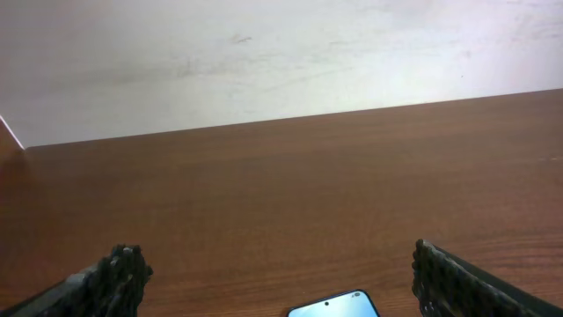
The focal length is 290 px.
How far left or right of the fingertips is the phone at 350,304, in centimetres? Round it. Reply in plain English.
6cm to the right, more or less.
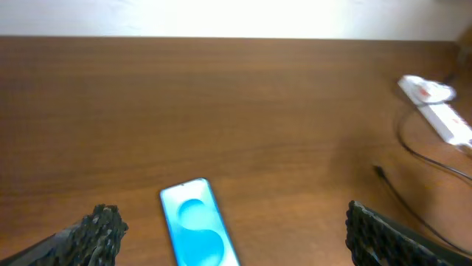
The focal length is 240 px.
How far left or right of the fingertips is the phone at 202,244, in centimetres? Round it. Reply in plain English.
5cm to the left, more or less.
